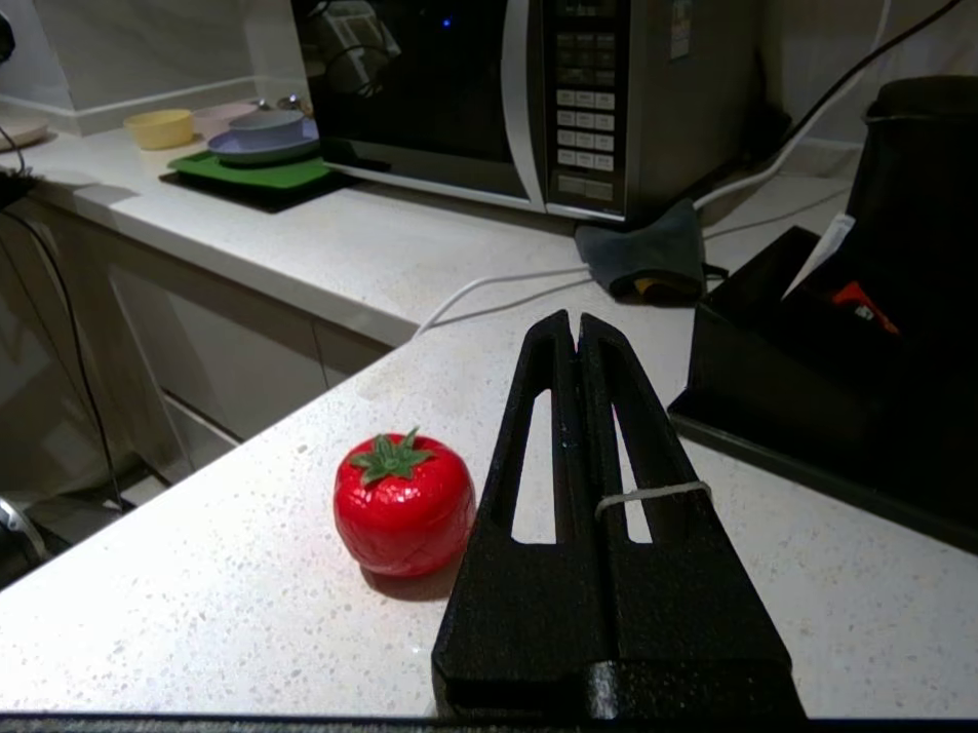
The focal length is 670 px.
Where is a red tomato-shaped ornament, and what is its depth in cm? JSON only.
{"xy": [404, 493], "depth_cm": 34.0}
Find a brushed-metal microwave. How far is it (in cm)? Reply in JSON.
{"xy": [541, 103], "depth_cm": 66.2}
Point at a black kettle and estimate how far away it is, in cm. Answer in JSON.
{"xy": [965, 130], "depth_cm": 43.5}
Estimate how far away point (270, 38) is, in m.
1.390
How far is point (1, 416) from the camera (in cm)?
132.3
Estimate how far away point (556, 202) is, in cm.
71.7
